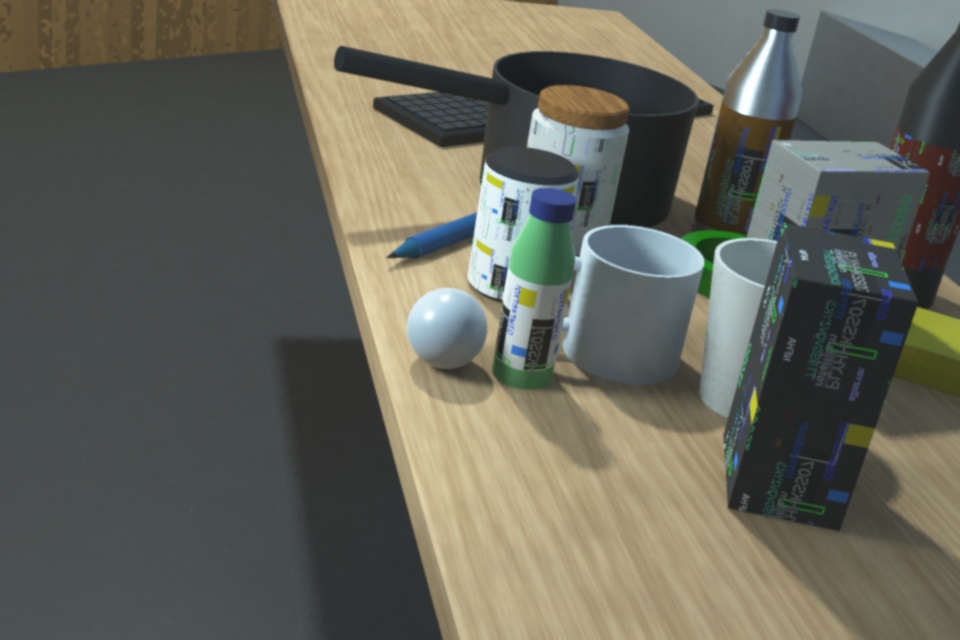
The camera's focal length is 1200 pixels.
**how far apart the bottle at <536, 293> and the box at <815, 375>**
Estimated: 7.8 inches.

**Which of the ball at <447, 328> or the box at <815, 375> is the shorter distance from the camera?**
That would be the box.

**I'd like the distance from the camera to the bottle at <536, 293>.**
I'd say 31.8 inches.

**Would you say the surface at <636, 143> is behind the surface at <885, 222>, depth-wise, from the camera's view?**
yes

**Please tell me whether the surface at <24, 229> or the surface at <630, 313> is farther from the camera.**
the surface at <24, 229>

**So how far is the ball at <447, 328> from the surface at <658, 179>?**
Around 15.2 inches.

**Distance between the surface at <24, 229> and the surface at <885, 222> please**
Approximately 75.2 inches.

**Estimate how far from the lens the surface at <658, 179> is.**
Its depth is about 44.2 inches.

